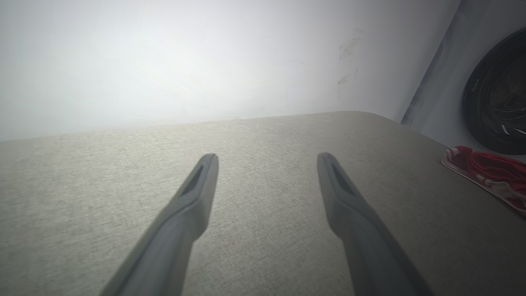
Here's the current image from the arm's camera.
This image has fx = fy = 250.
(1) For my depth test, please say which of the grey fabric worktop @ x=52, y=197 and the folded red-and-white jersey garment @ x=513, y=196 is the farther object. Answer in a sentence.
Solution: Between the grey fabric worktop @ x=52, y=197 and the folded red-and-white jersey garment @ x=513, y=196, the object deeper in the scene is the folded red-and-white jersey garment.
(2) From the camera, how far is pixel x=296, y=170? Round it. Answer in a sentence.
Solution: Measured from the camera, pixel x=296, y=170 is 11 inches away.
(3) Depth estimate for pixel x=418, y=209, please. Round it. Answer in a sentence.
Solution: Measured from the camera, pixel x=418, y=209 is 10 inches away.
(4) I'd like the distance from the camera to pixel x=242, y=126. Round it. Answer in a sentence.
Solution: The scene depth at pixel x=242, y=126 is 15 inches.
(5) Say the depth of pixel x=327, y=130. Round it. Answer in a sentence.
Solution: From where the picture was taken, pixel x=327, y=130 is about 16 inches away.
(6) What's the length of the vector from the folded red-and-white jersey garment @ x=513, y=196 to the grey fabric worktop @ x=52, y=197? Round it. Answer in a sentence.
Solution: As the crow flies, the folded red-and-white jersey garment @ x=513, y=196 to the grey fabric worktop @ x=52, y=197 is 20 inches.
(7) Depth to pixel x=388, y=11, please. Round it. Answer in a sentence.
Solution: As far as I can tell, pixel x=388, y=11 is 28 inches from the camera.
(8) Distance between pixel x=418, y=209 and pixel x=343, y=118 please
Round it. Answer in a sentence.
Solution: distance from pixel x=418, y=209 to pixel x=343, y=118 is roughly 11 inches
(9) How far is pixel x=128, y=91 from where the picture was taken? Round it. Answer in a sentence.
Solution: The distance from the camera to pixel x=128, y=91 is 18 inches.
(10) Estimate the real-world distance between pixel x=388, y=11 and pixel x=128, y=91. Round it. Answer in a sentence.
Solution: The straight-line distance between pixel x=388, y=11 and pixel x=128, y=91 is 29 inches.
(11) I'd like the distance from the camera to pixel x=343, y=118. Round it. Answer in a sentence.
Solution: Relative to the camera, pixel x=343, y=118 sits at a depth of 20 inches.
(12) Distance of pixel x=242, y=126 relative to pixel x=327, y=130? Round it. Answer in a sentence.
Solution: Pixel x=242, y=126 lies at a distance from pixel x=327, y=130 of about 6 inches.
